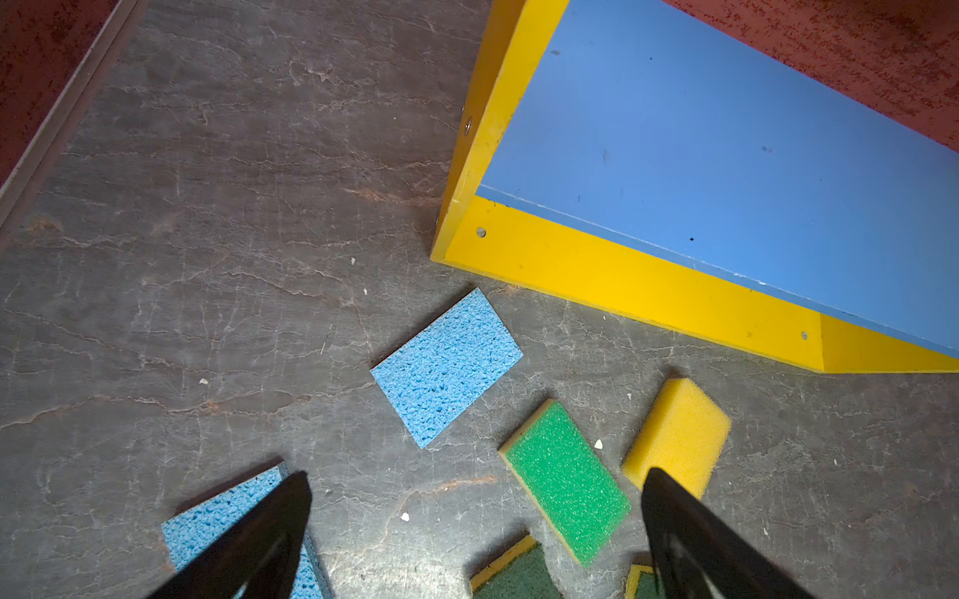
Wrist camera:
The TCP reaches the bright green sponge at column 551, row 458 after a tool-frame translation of 6.7 centimetres right, 16.7 centimetres down and 14.5 centimetres forward.
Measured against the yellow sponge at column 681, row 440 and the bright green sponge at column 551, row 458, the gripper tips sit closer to the bright green sponge.
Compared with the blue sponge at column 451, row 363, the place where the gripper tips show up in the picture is lower.
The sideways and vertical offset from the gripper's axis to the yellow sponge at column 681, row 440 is 20.0 centimetres right and 17.7 centimetres down.
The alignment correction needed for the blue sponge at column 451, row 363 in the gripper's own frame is 2.2 centimetres left and 9.7 centimetres down.
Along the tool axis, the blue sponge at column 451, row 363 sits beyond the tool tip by 18.2 centimetres.
